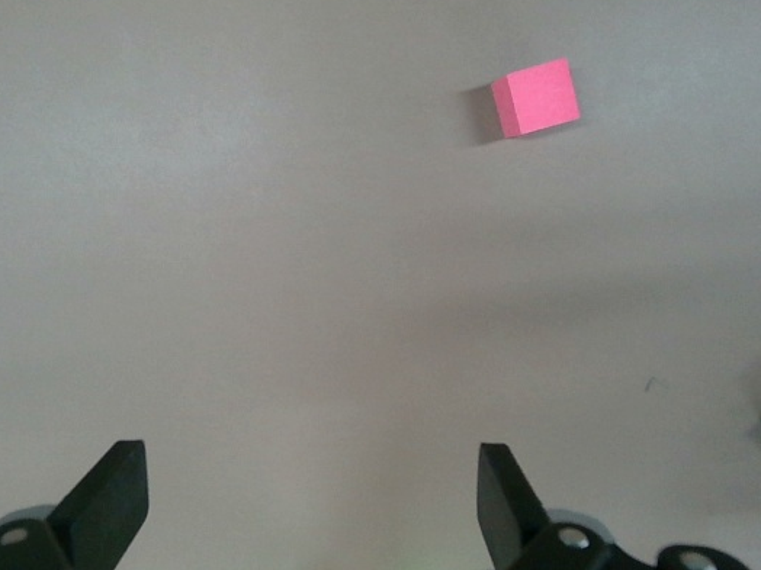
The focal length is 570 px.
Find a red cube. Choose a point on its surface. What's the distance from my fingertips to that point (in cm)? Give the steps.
Where the fingertips would meet: pixel (312, 475), depth ≈ 16.4 cm
Red cube: pixel (535, 97), depth ≈ 53.3 cm
Forward = object depth - fingertip depth = 53.3 - 16.4 = 36.9 cm
Right of the fingertips ≈ 18.9 cm
Down from the fingertips ≈ -21.9 cm
Total distance = sqrt(forward^2 + right^2 + down^2) = sqrt(36.9^2 + 18.9^2 + (-21.9)^2) = 46.9 cm
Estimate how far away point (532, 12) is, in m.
0.58
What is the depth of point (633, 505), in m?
0.67
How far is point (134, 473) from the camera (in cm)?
14.5
